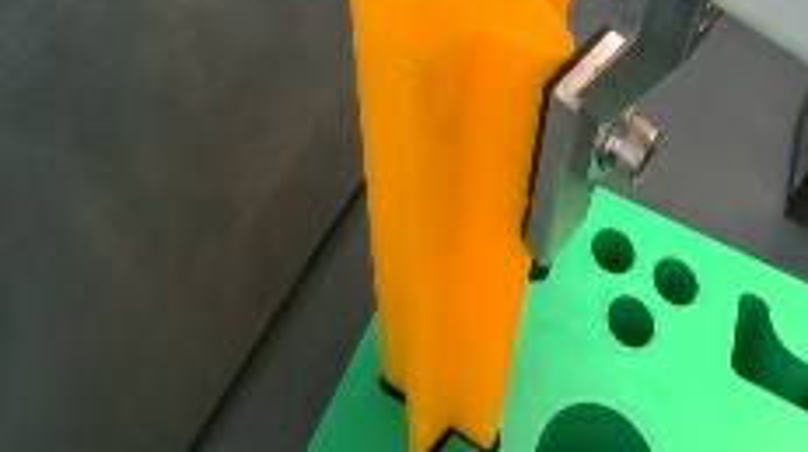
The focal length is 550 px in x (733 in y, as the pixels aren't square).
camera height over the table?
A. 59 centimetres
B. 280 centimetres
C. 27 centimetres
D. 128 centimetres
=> C. 27 centimetres
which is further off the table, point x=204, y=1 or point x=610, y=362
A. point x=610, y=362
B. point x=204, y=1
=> B. point x=204, y=1
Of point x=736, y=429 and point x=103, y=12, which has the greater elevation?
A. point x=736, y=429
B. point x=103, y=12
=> B. point x=103, y=12
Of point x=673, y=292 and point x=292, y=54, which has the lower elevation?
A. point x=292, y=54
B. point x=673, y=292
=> B. point x=673, y=292
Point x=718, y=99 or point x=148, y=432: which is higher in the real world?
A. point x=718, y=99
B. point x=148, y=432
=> B. point x=148, y=432
